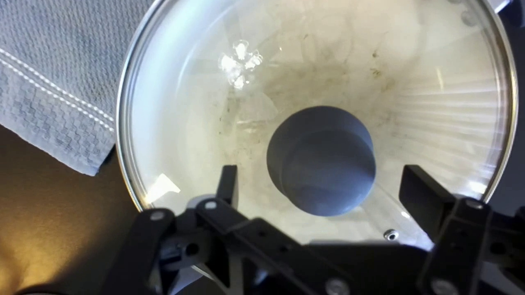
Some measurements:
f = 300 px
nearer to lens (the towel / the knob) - the knob
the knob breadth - 64 mm
